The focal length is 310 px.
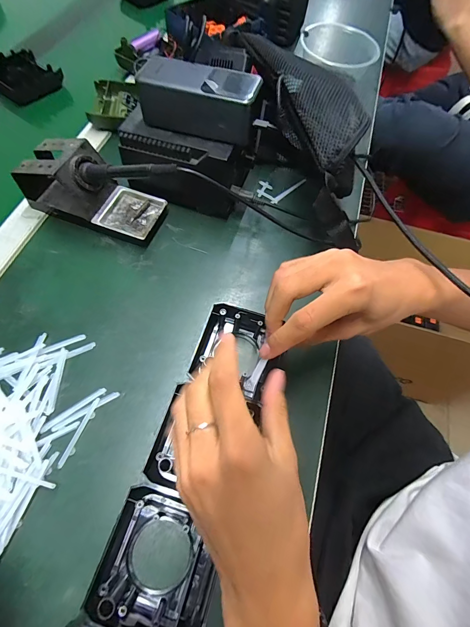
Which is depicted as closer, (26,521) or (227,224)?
(26,521)

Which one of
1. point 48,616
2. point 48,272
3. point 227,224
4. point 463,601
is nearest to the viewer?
point 48,616

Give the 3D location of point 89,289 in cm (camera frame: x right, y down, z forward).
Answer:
(-17.0, -2.8, 36.5)

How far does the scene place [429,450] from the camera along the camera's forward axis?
45.0 cm

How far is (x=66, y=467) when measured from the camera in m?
0.280

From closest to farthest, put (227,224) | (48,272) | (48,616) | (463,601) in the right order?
1. (48,616)
2. (463,601)
3. (48,272)
4. (227,224)

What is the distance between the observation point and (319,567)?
33.7cm

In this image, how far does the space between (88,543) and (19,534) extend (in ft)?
0.180

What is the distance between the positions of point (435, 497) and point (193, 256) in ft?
1.260

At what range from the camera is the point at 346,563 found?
352 millimetres

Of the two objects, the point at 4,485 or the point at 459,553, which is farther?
the point at 459,553

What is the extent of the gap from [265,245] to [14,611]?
16.39 inches

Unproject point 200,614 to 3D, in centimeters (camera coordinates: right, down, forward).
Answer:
(-2.6, 23.1, 23.9)

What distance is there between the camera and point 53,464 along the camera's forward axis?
27.9 centimetres

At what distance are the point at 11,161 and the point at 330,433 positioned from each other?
67.7 centimetres

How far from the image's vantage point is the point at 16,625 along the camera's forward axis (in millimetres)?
234

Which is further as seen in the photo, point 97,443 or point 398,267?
point 97,443

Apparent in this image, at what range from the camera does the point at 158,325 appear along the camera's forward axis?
0.350m

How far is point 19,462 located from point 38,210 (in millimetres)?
304

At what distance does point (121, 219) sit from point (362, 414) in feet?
1.459

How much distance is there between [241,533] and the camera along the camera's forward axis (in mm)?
176

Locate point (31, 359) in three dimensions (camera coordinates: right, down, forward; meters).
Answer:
(-0.206, 0.047, 0.316)

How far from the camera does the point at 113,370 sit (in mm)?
322
